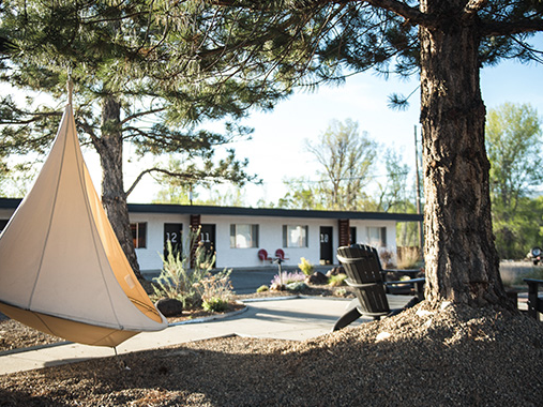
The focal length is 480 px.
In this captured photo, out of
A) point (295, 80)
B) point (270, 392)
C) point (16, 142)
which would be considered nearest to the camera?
point (270, 392)

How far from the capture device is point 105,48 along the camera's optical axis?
4363 millimetres

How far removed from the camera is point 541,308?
4951 mm

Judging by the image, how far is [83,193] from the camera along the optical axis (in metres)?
3.81

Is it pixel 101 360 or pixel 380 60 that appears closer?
pixel 101 360

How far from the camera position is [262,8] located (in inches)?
163

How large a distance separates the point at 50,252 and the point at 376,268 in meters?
3.06

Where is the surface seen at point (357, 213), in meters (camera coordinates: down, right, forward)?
(0.54, 4.50, 25.68)

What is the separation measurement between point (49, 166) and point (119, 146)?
6.57m

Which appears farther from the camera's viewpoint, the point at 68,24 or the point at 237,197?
the point at 237,197

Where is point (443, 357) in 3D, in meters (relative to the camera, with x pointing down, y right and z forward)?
(1.04, 1.17, 3.32)

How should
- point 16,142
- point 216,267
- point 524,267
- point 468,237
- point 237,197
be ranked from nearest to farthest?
point 468,237
point 16,142
point 524,267
point 216,267
point 237,197

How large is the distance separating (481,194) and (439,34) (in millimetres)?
1391

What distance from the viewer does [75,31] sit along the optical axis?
4.17 m

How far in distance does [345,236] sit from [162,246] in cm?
1035

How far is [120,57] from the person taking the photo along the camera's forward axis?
4.59 meters

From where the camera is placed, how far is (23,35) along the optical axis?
4230 mm

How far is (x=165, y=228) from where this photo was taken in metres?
21.6

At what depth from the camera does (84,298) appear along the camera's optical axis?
3.38 m

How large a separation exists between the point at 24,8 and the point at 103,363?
134 inches

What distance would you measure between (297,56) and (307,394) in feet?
13.1

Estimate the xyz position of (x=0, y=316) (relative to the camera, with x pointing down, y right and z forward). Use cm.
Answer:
(200, -479, 832)
